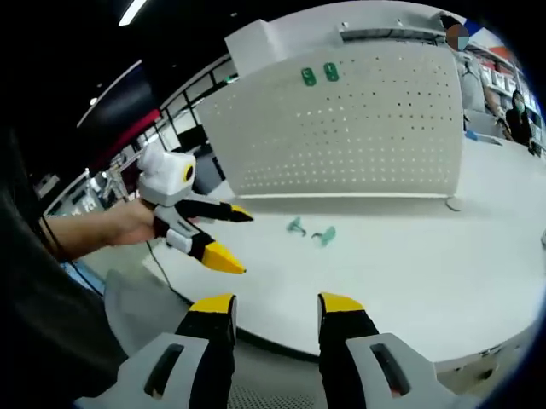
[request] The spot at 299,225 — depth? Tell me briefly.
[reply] In camera coordinates, the spot at 299,225 has a depth of 42.7 cm.
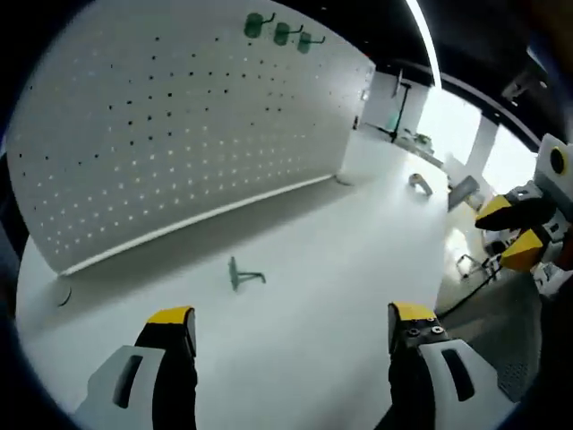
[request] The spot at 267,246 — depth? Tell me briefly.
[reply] In camera coordinates, the spot at 267,246 has a depth of 28.2 cm.
